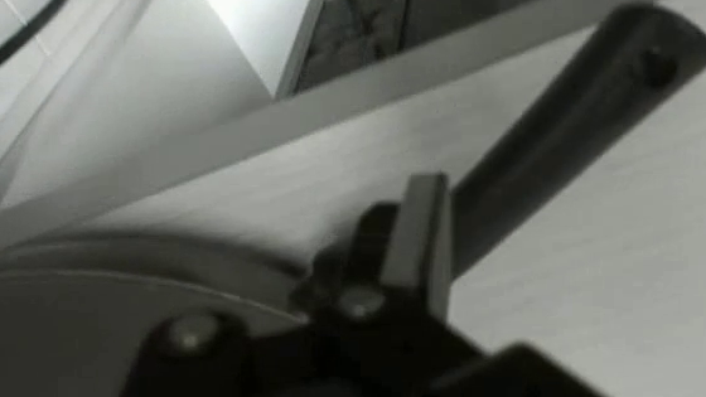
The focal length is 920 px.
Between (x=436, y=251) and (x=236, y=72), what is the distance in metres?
0.735

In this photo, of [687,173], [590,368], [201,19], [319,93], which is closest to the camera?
[687,173]

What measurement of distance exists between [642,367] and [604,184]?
0.373 feet

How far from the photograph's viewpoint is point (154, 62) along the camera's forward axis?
0.743 metres

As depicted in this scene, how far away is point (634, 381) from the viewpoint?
0.447 m

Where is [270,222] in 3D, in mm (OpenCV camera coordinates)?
(-34, 10, 415)

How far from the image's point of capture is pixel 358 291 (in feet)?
0.390

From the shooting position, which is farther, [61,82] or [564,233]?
[61,82]

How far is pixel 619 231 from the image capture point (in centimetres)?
39.3

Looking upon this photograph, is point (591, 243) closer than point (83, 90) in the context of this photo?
Yes

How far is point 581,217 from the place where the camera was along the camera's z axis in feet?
1.285

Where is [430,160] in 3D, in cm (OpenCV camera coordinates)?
(3.2, -1.6, 38.4)

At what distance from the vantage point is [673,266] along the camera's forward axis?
40.2cm

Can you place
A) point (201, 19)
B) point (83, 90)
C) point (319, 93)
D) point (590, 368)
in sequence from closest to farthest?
point (319, 93) < point (590, 368) < point (83, 90) < point (201, 19)

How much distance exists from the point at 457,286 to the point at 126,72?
37.8 centimetres

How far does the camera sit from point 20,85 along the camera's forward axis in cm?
63.9

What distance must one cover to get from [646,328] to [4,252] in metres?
0.288

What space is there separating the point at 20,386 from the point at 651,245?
301 mm

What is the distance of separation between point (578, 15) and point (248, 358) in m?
0.269

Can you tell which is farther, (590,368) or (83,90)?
(83,90)

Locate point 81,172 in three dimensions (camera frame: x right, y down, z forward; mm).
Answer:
(-170, -19, 633)

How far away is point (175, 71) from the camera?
2.499 ft

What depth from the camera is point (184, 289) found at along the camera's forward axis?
0.402 m
